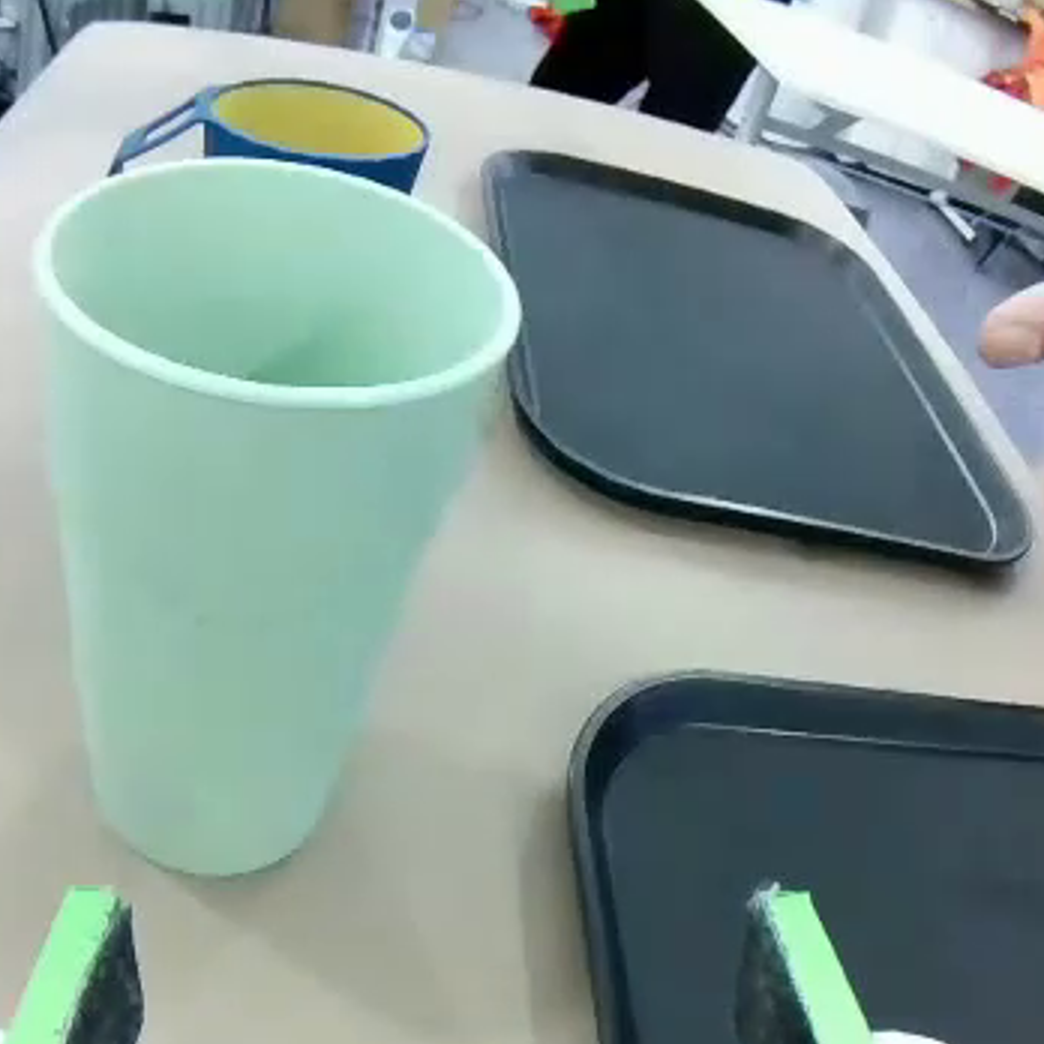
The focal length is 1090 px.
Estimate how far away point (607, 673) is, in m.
0.363
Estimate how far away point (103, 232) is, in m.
0.199
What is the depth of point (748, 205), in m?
0.672
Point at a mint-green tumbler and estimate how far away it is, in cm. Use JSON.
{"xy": [277, 337], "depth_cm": 24.0}
